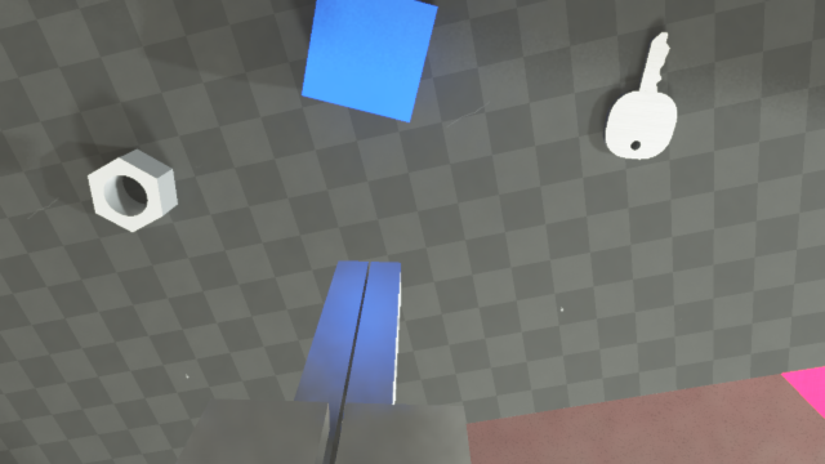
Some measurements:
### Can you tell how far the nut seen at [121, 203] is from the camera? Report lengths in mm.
I'd estimate 203 mm.

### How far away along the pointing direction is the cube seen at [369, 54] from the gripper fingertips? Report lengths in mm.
39 mm in the pointing direction.

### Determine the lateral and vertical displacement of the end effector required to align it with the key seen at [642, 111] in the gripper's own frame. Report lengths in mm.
Shift 96 mm right and 34 mm up.

